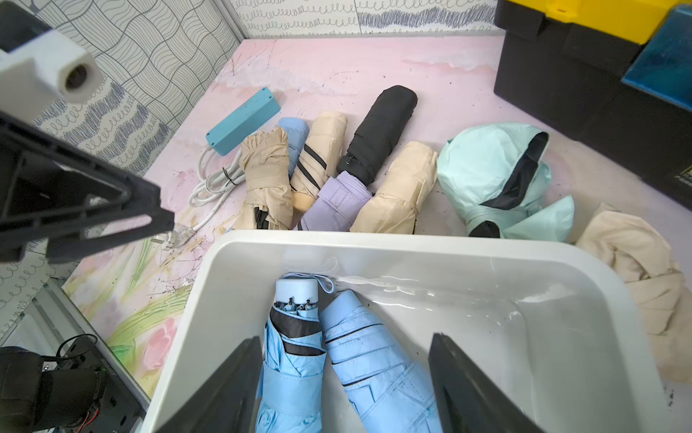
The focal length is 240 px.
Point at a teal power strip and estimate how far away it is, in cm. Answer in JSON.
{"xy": [260, 107], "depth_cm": 48.9}
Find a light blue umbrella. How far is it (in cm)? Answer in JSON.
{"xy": [289, 391], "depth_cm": 23.0}
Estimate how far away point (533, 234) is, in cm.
22.2
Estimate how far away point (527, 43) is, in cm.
27.5
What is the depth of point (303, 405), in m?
0.229
